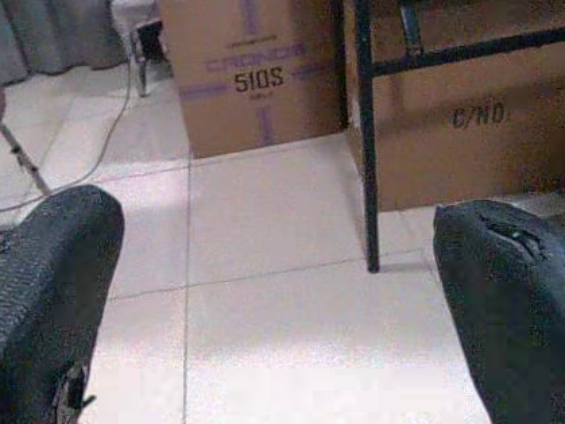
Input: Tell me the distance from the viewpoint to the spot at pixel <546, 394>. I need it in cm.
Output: Estimated at 7.5 cm.
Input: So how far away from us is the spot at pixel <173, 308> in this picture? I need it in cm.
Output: It's 121.9 cm away.
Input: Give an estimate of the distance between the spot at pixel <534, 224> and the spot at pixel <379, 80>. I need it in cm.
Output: Just about 116.2 cm.
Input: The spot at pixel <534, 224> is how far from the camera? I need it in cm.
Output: The depth is 8.2 cm.
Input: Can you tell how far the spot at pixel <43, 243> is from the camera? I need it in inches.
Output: Looks like 2.9 in.
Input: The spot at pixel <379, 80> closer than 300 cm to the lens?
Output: Yes.
